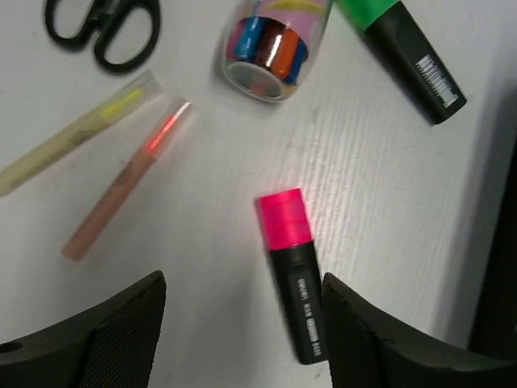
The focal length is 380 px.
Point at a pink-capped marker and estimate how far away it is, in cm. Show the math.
Pixel: (287, 229)
Edges: (277, 193), (319, 360)
Size in pixels = √((319 − 277)² + (360 − 193)²) = 172 px
Physical size ≈ 10.3 cm
Distance = focal length × physical size ÷ size in pixels = 380 × 10.3 ÷ 172 = 22.8 cm
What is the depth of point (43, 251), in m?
0.225
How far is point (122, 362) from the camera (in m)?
0.104
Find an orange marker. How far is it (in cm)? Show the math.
Pixel: (282, 63)
Edges: (278, 76), (293, 33)
Size in pixels = √((293 − 278)² + (76 − 33)²) = 46 px
Physical size ≈ 2.3 cm
Distance = focal length × physical size ÷ size in pixels = 380 × 2.3 ÷ 46 = 19.0 cm
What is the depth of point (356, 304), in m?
0.110
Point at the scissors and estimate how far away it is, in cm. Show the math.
Pixel: (106, 15)
Edges: (51, 37), (157, 37)
Size in pixels = 157 − 51 = 106 px
Physical size ≈ 6.0 cm
Distance = focal length × physical size ÷ size in pixels = 380 × 6.0 ÷ 106 = 21.5 cm
